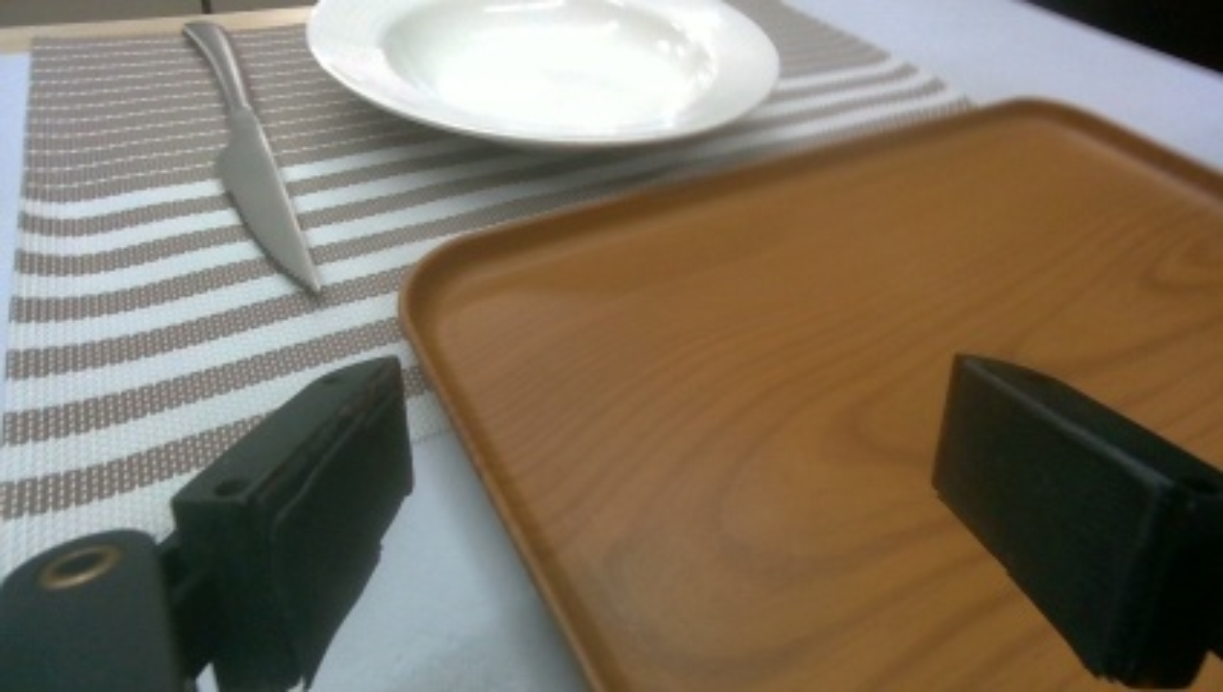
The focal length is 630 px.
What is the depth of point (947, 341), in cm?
21.4
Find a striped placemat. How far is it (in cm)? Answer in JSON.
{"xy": [168, 338], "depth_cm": 18.3}
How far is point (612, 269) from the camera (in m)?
0.221
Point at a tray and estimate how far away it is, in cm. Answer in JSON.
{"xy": [685, 341], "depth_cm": 20.1}
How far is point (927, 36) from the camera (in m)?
0.442
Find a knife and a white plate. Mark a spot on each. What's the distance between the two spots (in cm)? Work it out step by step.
Knife: at (249, 168), depth ≈ 24.0 cm
White plate: at (558, 73), depth ≈ 31.8 cm
Gap in the image plane ≈ 13.3 cm
Depth gap = 31.8 − 24.0 = 7.8 cm
Straight-line distance = √(gap in the image plane² + depth gap²) = √(13.3² + 7.8²) = 15.4 cm
